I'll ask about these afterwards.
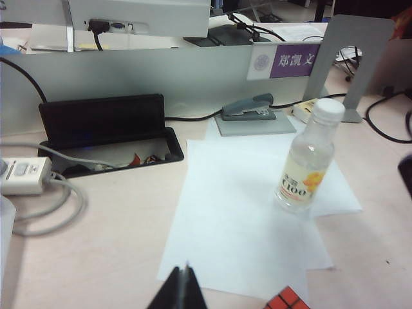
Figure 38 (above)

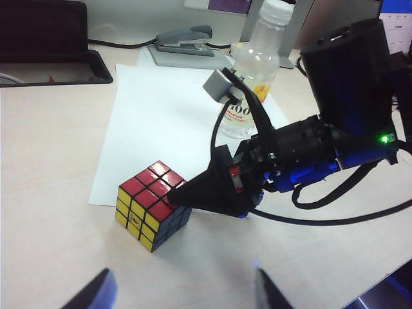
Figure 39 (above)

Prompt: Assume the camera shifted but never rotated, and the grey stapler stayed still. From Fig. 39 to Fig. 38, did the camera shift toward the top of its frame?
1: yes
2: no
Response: 1

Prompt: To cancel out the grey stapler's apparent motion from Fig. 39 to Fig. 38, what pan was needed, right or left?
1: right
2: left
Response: 1

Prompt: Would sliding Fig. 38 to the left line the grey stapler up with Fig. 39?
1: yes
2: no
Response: 1

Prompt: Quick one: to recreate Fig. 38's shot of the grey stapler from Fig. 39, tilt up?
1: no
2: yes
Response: 2

